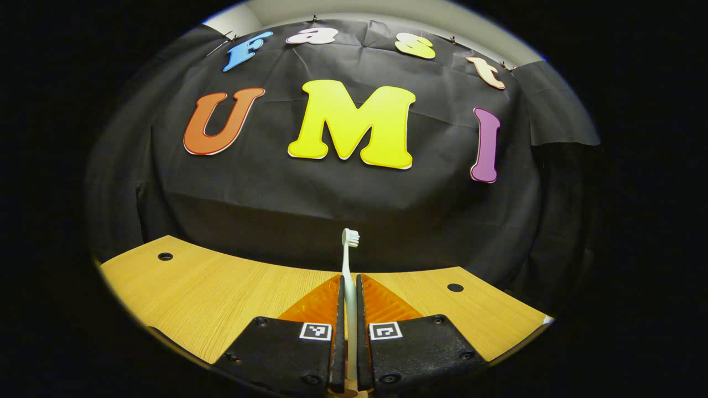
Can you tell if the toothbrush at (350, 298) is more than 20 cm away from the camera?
No.

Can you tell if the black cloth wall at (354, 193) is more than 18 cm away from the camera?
Yes.

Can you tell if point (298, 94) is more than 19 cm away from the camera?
Yes.

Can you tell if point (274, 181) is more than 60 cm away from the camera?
No.

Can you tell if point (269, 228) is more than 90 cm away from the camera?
No.

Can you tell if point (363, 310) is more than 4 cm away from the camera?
Yes.

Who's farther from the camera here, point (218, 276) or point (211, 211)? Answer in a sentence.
That would be point (211, 211).

